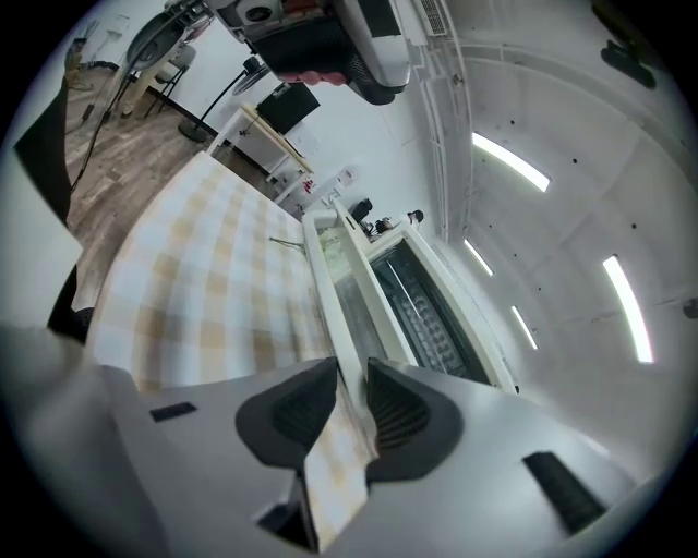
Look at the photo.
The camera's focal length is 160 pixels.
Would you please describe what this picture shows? A fisheye wrist view shows a gripper at the open door of a white toy-like oven on a table with a yellow and white checked cloth, in a white room with ceiling lights and another robot arm overhead.
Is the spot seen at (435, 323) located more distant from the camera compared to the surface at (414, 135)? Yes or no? no
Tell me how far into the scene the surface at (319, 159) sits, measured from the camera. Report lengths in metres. 2.37 meters
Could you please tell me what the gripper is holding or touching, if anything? The edge of a white appliance door
